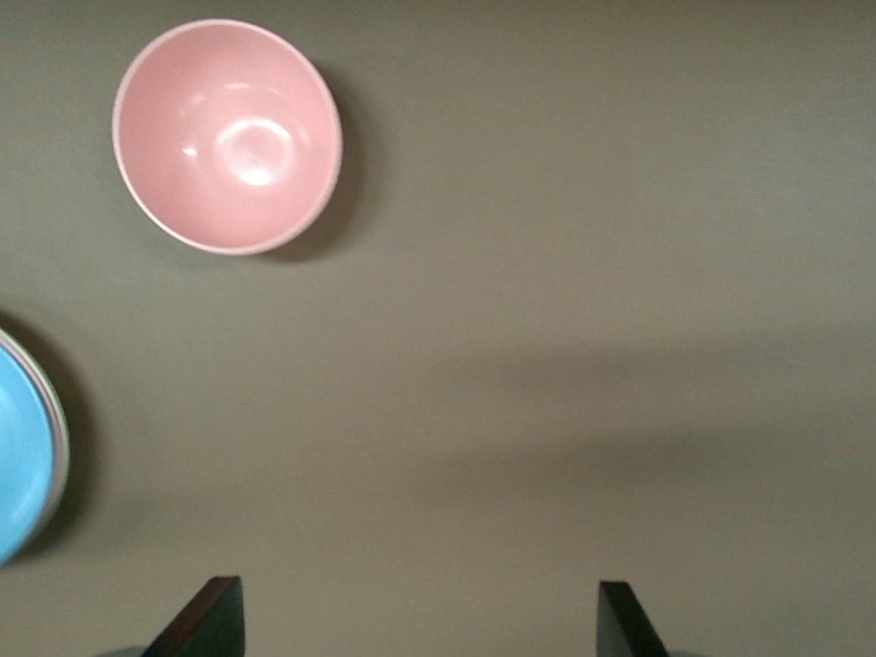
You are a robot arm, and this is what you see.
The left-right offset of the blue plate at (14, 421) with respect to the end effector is 30.9 cm to the left.
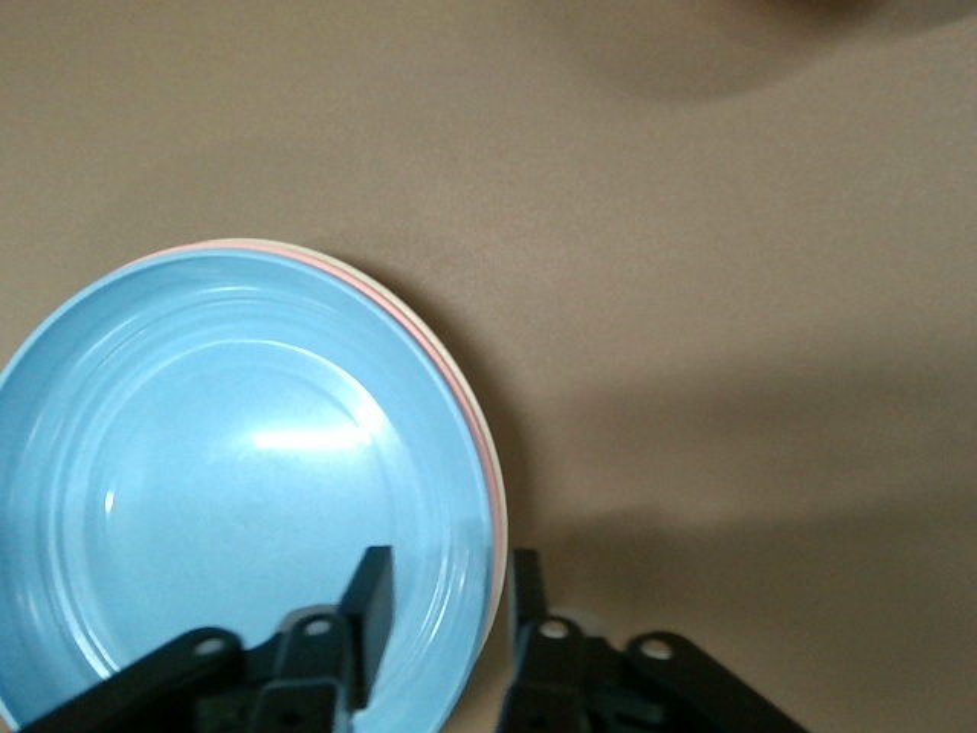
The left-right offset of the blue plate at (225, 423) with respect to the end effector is 9.3 cm to the left.
